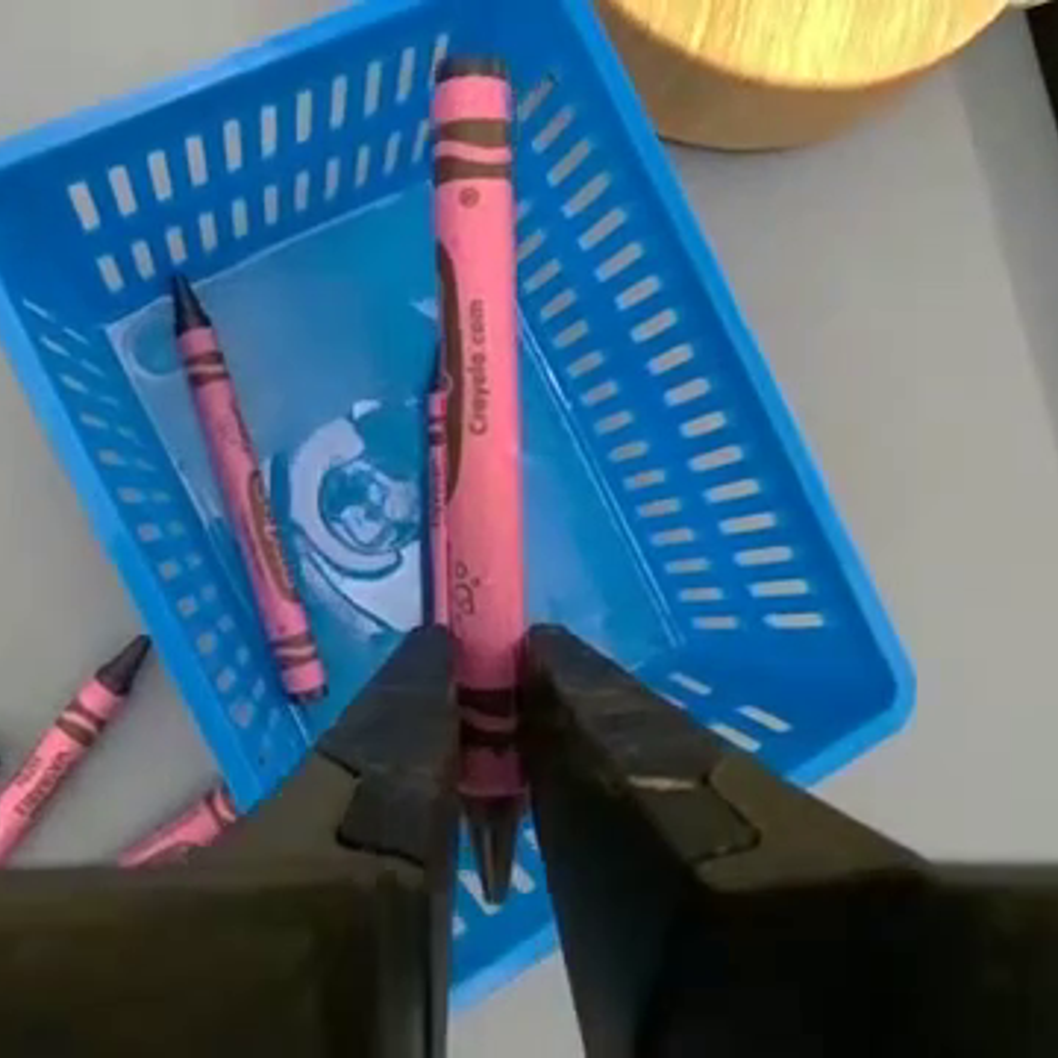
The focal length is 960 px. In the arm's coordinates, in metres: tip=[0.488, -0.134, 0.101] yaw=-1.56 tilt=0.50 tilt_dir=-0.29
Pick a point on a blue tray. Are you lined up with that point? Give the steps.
Blue tray: at (724, 559)
Spot straight below the gripper: (370, 664)
Error right in the image ≈ 0.069 m
Error up in the image ≈ 0.021 m
Image right, in the arm's axes = (cos(yaw), sin(yaw)) = (cos(-1.56), sin(-1.56)) = (0.011, -1.000)
Image up, in the arm's axes = (-sin(yaw), cos(yaw)) = (1.000, 0.011)
Move = error right · image right + error up · image up = 0.069 · (0.011, -1.000) + 0.021 · (1.000, 0.011) = (0.022, -0.069) m
Target = tip + move = (0.488, -0.134) + (0.022, -0.069) = (0.510, -0.203) m
Length of the move = √(0.022² + (-0.069)²) = 0.072 m
Lined up (within 0.02 m)? 0.072 ≥ 0.02, so no
